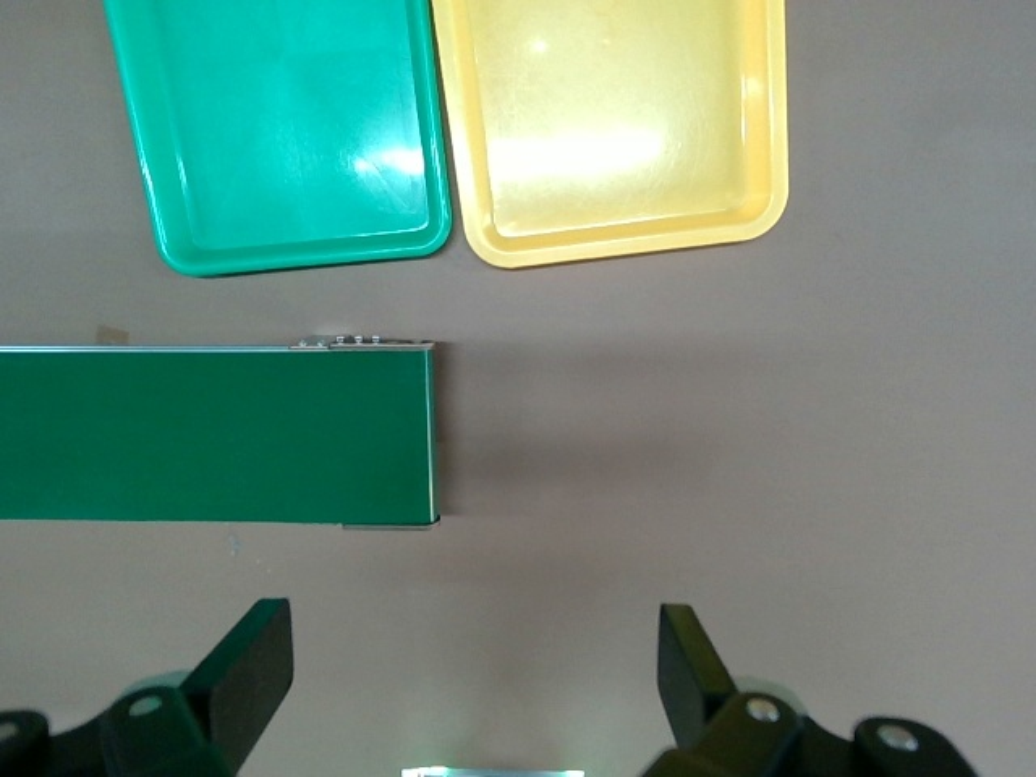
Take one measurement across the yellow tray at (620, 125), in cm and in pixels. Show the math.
Real size ≈ 26.6 cm
Edge pixels: (452, 134), (785, 126)
Apparent size = √((785 − 452)² + (134 − 126)²) = 333 px
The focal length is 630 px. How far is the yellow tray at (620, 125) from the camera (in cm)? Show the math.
Depth = focal length × real size / apparent size = 630 × 26.6 / 333 = 50.3 cm
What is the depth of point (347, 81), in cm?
51.5
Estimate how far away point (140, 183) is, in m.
0.538
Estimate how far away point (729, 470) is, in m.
0.586
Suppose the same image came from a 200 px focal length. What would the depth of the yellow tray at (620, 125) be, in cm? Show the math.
Depth = focal length × real size / apparent size = 200 × 26.6 / 333 = 16.0 cm
